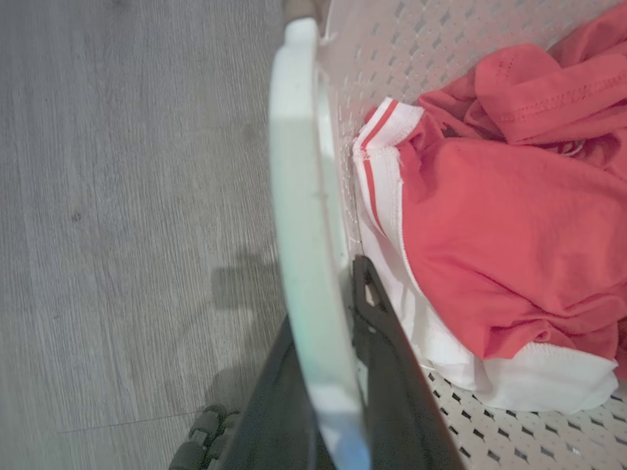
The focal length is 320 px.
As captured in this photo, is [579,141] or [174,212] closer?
[579,141]

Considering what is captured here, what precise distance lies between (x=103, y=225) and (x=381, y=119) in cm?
34.3

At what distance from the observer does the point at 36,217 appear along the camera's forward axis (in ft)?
1.231

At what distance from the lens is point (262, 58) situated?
0.370 metres

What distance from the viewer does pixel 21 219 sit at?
37.6cm

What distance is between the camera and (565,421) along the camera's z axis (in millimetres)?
147

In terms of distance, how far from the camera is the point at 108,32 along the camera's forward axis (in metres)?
0.375

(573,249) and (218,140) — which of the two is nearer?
(573,249)

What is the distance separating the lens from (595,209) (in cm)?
13.7

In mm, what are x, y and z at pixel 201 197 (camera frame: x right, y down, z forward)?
(-123, -42, 370)

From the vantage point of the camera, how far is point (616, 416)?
0.466 ft

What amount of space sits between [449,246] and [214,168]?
293 mm

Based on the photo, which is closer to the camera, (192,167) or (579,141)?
(579,141)

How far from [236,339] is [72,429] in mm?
207

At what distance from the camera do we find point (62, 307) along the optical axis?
37.6 cm

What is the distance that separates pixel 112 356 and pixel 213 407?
12.6 centimetres

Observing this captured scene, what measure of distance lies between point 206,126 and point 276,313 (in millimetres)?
224

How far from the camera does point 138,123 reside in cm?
37.3

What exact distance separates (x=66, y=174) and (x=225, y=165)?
0.174 meters

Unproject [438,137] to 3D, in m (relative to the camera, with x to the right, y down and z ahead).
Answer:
(0.067, -0.052, 0.164)

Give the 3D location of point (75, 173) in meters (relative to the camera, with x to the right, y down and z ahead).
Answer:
(-0.262, -0.069, 0.375)
